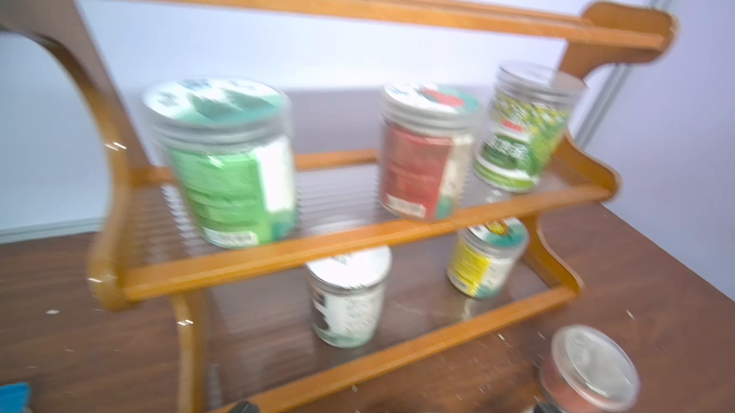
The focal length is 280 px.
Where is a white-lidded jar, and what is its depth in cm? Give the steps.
Position in the image: (346, 279)
Edges: (312, 303), (384, 294)
Span in pixels = √((384 - 312)² + (303 - 294)²) = 73 px
Physical span ≈ 6.9 cm
Distance = focal length · physical span / span in pixels = 280 · 6.9 / 73 = 26.5 cm
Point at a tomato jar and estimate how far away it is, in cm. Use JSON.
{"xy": [428, 113], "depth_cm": 19.8}
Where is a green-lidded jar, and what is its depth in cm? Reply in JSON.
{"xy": [220, 124], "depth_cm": 15.6}
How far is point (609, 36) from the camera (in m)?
0.25
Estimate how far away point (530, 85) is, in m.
0.26
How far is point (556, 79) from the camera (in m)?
0.27
